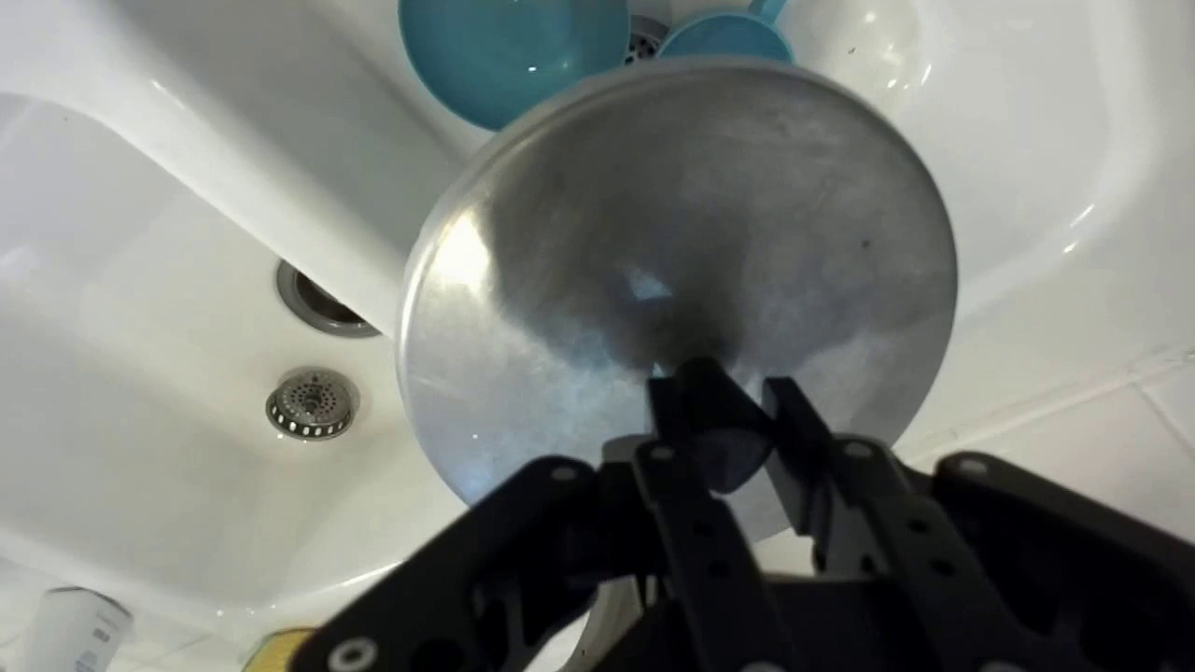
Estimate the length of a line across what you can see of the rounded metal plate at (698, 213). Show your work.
Physical span ≈ 13.5 cm
Opposite edges: (403, 305), (948, 226)
Span in the image = √((948 − 403)² + (305 − 226)²) = 551 px
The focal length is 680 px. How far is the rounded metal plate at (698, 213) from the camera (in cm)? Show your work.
Depth = focal length × physical span ÷ span in the image = 680 × 13.5 ÷ 551 = 16.7 cm
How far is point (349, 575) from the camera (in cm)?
60.1
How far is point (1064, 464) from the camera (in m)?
0.44
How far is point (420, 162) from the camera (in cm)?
48.1
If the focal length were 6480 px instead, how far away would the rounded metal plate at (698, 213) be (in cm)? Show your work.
Depth = focal length × physical span ÷ span in the image = 6480 × 13.5 ÷ 551 = 158.8 cm
